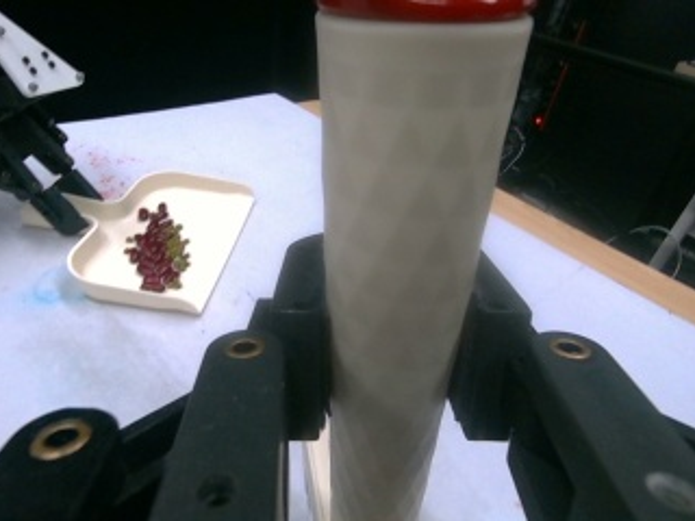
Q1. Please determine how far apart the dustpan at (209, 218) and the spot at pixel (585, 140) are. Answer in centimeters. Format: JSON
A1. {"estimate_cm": 177.8}

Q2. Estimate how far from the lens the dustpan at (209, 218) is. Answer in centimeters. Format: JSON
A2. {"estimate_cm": 43.1}

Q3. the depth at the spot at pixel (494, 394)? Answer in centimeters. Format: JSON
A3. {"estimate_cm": 8.0}

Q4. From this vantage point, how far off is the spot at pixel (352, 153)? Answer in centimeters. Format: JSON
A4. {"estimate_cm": 6.2}

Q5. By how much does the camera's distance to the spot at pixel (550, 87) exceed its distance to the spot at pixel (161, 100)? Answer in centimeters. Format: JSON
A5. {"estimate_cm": 66.2}

